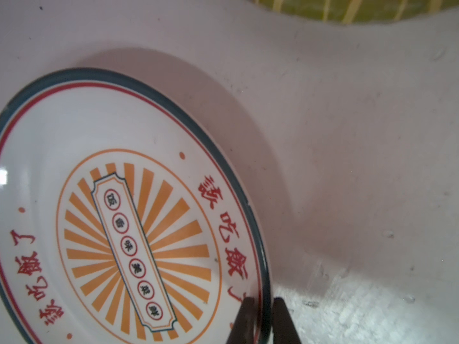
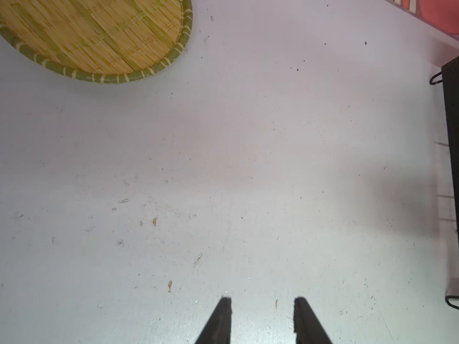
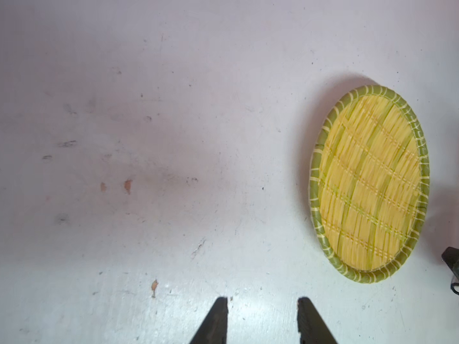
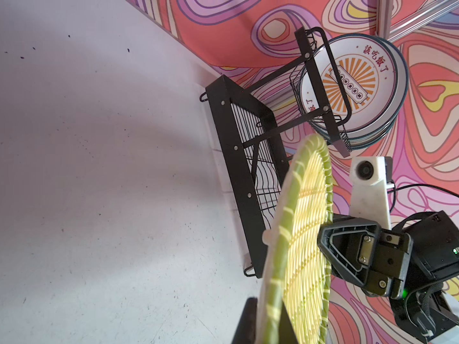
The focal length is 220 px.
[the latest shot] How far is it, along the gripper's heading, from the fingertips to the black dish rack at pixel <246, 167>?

33.5cm more.

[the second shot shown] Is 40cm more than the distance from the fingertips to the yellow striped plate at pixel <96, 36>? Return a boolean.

True

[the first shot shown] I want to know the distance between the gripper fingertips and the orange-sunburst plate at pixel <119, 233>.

The fingertips are 8.7cm from the orange-sunburst plate at pixel <119, 233>.

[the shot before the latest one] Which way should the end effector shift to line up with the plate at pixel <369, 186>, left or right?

My answer: right.

